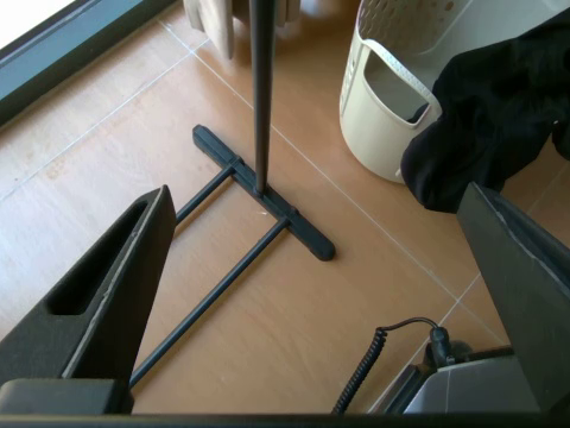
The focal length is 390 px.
(1) Of the two, the point at <18, 296> and the point at <406, 137>, which one is farther back?
Solution: the point at <18, 296>
(2) Can you tell how far the point at <221, 74> is from the camera (m)?
Solution: 0.950 m
(3) What is the direct line distance between the point at <221, 74> and the point at <406, 137> (m)?
Solution: 0.519 m
(4) Which one is closer up, the point at <253, 325> or the point at <564, 138>?
Solution: the point at <564, 138>
(5) I'd like the distance from the camera to the point at <198, 234>. Measure in m.
Solution: 0.843 m
(6) How much distance separates the camera from the point at <473, 347> (m)?
Solution: 0.812 m
